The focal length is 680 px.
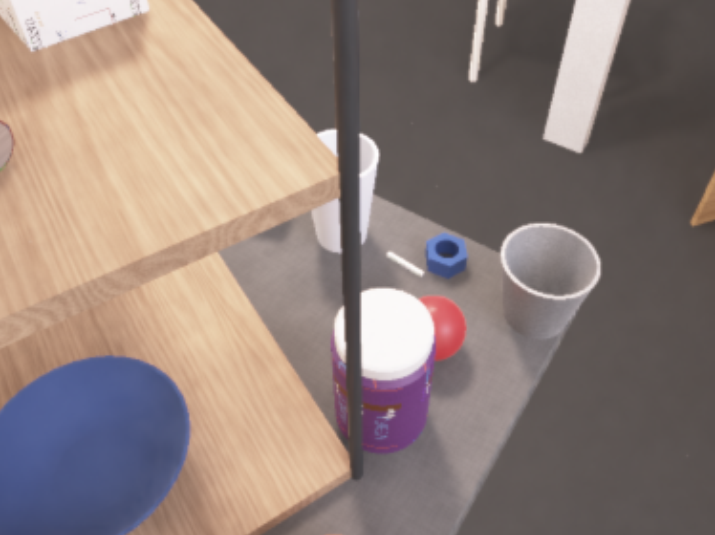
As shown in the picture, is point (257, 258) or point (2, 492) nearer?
point (2, 492)

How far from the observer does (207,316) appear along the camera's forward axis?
64.0 cm

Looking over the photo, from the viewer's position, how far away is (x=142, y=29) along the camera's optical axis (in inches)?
15.14

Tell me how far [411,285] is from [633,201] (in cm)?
139.2

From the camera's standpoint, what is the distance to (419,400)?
0.520 meters

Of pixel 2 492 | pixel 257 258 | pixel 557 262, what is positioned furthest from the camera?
pixel 257 258

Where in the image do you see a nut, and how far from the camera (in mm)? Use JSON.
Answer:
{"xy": [448, 247], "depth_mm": 698}

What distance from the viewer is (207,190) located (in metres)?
0.300

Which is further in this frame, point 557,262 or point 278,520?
point 557,262

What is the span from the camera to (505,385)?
0.608 metres

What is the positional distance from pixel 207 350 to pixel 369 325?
0.619 ft

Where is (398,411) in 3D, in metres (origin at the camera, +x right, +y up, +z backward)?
(0.030, -0.105, -0.514)

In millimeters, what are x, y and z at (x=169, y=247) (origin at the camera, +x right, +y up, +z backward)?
(-76, 8, -280)

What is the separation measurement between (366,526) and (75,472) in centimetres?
22.5

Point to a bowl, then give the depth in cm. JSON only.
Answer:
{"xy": [79, 457], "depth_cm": 55.2}

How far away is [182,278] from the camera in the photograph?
0.669m

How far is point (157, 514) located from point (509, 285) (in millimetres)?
332

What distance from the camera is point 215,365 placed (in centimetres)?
60.7

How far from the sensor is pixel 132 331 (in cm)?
63.1
